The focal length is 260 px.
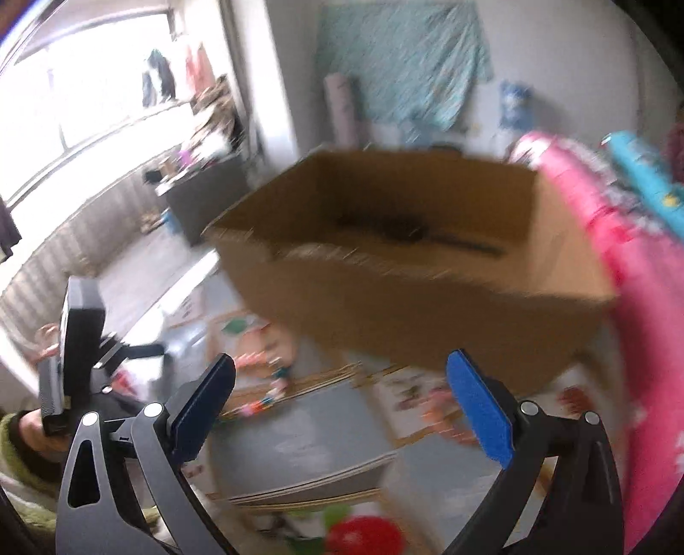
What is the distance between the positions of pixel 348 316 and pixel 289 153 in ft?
6.114

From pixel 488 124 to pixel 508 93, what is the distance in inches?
14.22

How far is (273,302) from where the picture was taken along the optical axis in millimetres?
228

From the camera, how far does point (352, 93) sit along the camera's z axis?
5.462 feet

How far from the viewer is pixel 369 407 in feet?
0.630

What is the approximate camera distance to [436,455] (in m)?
0.152

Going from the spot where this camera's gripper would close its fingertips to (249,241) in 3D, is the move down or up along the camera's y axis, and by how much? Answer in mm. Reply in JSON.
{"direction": "up", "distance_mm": 66}

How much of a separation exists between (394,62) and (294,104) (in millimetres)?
848

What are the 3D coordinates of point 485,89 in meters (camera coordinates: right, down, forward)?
(1.089, -1.440, 1.331)

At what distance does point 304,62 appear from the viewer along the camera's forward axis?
57.37 inches

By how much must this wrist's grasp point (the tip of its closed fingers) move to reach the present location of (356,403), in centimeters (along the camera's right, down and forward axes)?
(1.3, 6.1, 6.7)

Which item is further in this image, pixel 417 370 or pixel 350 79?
pixel 350 79

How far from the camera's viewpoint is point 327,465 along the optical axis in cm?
16.1

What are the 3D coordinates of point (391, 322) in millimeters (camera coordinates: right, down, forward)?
(36, 27, 176)

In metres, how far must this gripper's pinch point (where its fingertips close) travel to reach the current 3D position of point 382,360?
0.104

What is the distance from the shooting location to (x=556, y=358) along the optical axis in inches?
5.01

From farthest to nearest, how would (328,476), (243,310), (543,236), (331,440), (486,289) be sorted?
(243,310) > (543,236) > (331,440) > (328,476) > (486,289)

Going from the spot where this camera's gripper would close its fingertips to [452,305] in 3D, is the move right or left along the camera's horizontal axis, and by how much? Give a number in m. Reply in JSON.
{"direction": "right", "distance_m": 0.063}

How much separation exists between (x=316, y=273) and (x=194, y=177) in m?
1.481

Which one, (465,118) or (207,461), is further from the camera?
(465,118)

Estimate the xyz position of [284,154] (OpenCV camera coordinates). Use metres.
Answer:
(-0.409, -0.951, 1.754)

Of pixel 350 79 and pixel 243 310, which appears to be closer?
pixel 243 310

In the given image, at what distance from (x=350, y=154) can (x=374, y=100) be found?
75.71 inches

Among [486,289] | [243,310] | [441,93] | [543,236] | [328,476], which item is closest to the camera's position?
[486,289]

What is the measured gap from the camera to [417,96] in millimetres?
1593

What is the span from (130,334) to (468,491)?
1.446ft

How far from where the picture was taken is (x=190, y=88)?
61.22 inches
